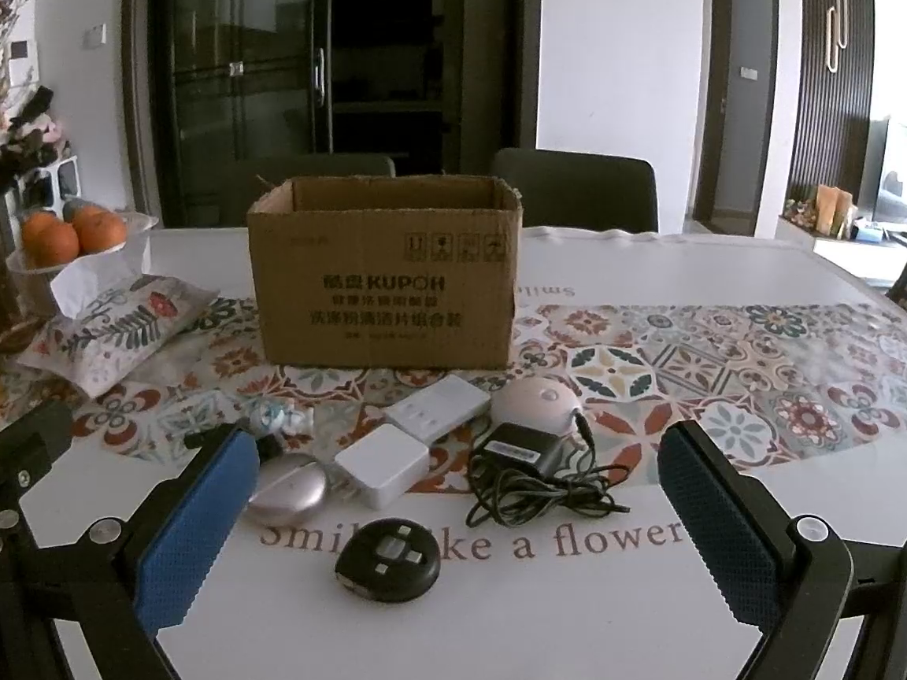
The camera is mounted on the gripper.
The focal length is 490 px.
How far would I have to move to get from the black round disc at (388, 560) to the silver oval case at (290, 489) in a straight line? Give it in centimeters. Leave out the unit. 8.2
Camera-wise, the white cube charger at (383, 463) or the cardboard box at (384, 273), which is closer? white cube charger
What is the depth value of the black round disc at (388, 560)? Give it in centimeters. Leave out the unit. 23.2
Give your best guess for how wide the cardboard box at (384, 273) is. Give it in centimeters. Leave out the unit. 22.9
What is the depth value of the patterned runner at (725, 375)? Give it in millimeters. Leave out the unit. 435
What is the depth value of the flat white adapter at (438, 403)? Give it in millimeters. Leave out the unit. 377
